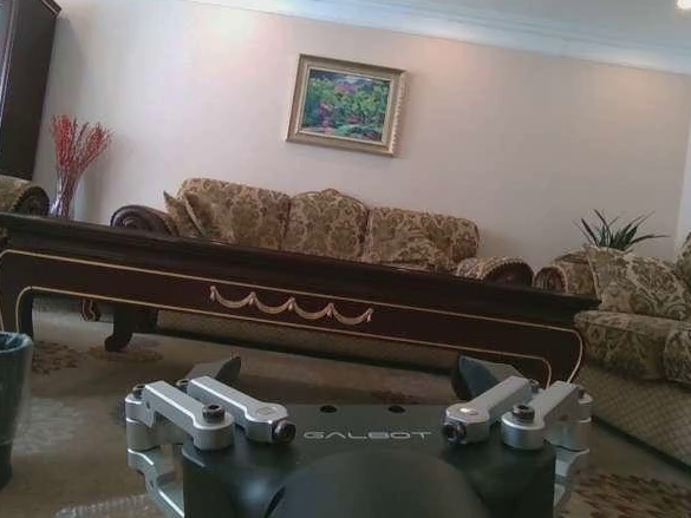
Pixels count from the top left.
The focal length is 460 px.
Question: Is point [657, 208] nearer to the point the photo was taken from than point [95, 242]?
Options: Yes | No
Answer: No

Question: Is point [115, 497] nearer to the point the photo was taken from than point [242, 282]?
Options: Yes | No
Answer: Yes

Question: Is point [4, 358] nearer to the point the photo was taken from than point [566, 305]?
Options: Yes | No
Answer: Yes

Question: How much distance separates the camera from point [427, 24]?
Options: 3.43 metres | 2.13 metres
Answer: 3.43 metres

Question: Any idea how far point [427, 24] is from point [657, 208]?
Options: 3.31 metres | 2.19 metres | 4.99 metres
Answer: 2.19 metres

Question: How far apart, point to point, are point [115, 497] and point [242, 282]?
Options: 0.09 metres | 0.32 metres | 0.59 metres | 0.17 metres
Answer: 0.59 metres

